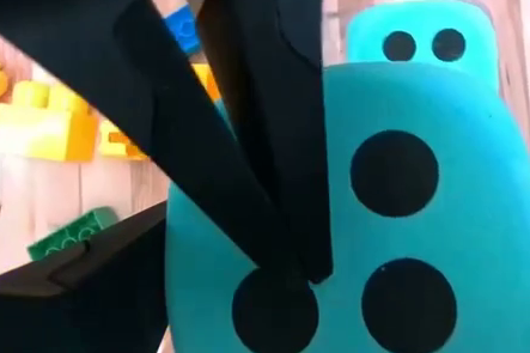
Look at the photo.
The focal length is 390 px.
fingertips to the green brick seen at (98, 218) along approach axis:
15.7 cm
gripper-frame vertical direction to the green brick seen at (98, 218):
Down
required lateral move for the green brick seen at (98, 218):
Left
